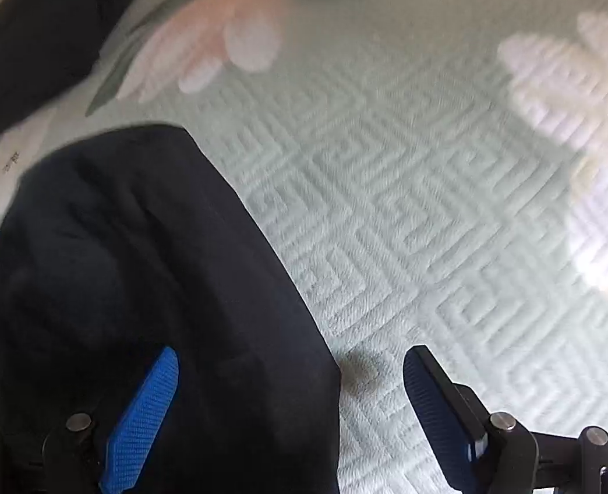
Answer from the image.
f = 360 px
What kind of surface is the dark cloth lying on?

A pale quilted fabric cover

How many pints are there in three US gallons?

There are 24 pints in three US gallons.

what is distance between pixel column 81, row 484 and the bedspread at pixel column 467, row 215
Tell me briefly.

It's about 16.5 centimetres.

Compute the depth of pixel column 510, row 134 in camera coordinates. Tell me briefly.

15.3 centimetres, roughly.

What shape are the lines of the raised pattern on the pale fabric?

The lines form angular, maze-like shapes with square corners.

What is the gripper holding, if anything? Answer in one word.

Nothing

